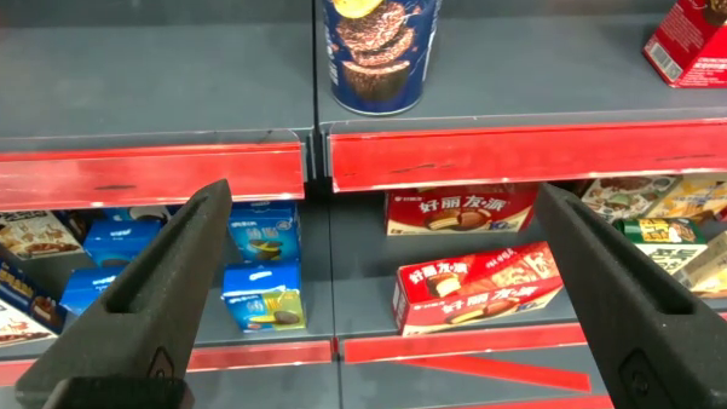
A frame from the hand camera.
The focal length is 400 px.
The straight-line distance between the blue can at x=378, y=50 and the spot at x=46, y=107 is 23.6 centimeters.
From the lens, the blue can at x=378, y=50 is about 22.8 centimeters away.
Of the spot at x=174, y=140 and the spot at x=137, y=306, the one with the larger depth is the spot at x=174, y=140.
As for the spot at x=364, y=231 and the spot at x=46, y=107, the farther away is the spot at x=364, y=231.
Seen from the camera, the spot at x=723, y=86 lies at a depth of 28.9 centimeters.
